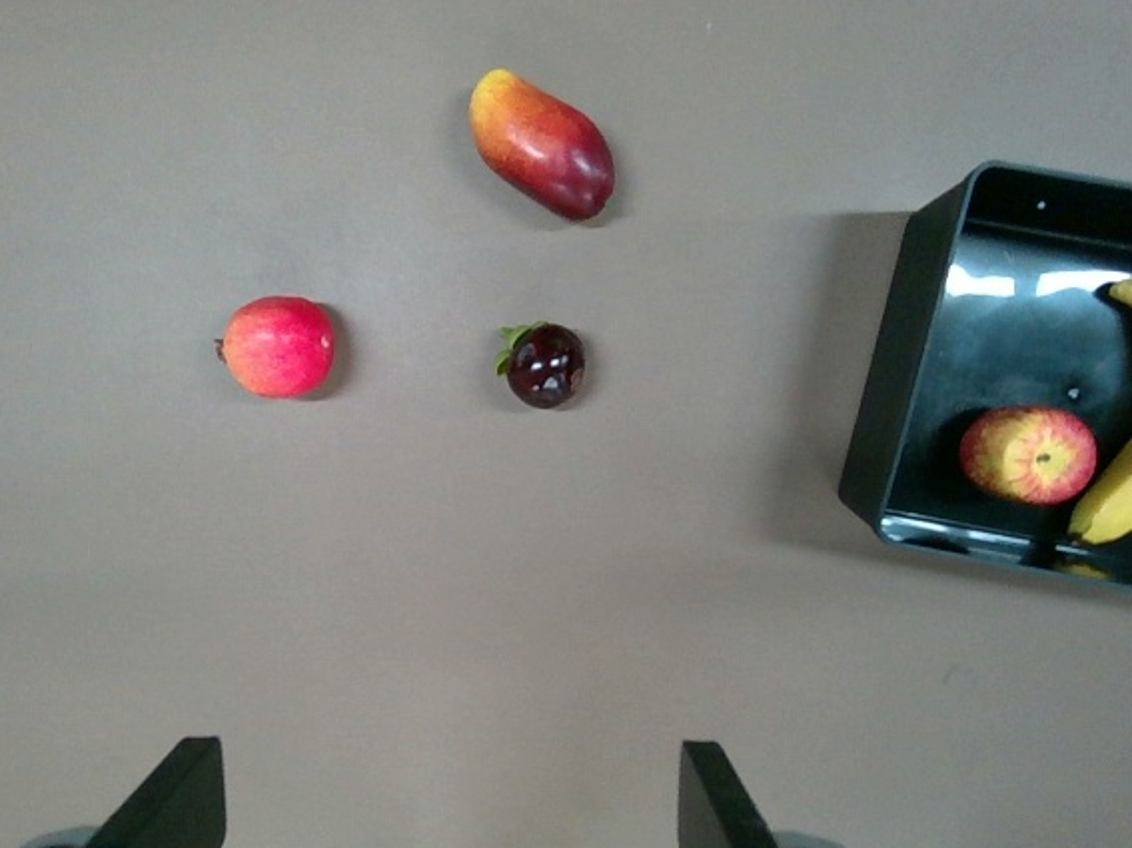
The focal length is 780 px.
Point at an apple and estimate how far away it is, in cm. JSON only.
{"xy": [1023, 453], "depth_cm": 51.9}
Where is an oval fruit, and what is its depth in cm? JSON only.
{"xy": [536, 140], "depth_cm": 51.9}
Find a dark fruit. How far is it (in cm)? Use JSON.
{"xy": [544, 360], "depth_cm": 54.8}
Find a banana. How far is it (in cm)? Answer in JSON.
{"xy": [1103, 513], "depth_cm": 54.5}
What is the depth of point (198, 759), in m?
0.14
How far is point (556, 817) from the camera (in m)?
0.66
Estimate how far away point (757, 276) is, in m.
0.58
